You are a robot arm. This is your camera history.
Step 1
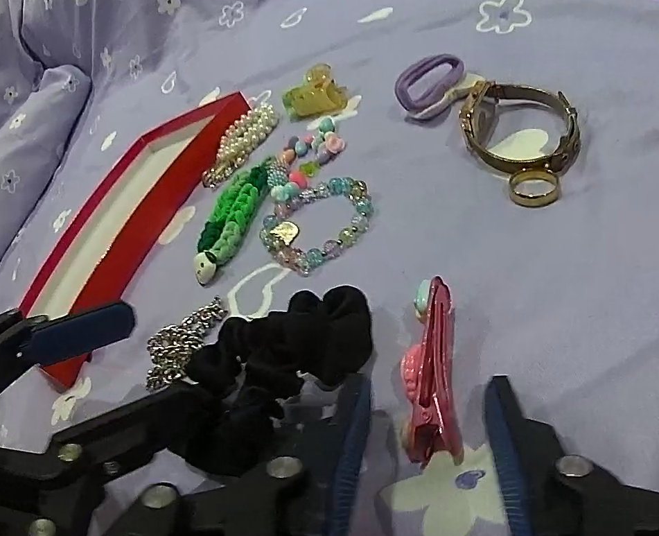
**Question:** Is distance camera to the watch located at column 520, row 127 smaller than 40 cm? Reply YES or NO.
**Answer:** YES

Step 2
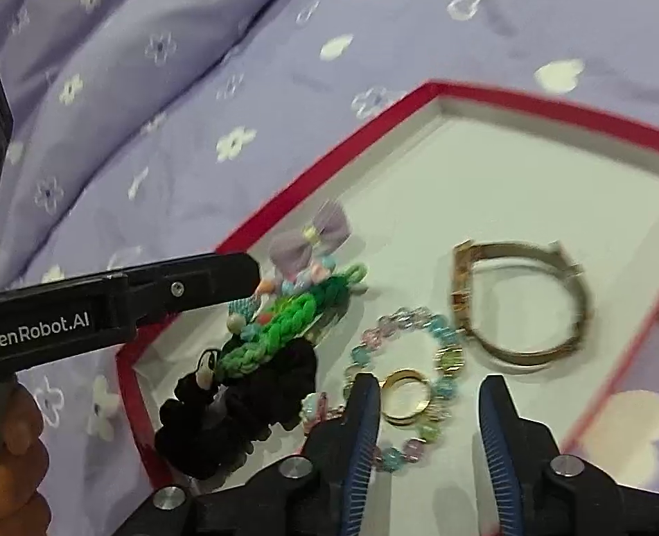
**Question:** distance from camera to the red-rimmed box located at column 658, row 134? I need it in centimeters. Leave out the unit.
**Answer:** 16.2

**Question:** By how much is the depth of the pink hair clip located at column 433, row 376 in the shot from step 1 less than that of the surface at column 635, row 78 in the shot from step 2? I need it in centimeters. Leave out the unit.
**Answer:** 9.5

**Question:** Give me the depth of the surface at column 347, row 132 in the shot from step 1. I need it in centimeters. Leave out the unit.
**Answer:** 26.6

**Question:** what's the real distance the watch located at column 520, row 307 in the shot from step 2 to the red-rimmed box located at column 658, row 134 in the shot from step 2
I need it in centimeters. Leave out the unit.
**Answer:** 12.1

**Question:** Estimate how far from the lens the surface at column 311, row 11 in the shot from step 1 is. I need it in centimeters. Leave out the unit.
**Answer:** 44.1

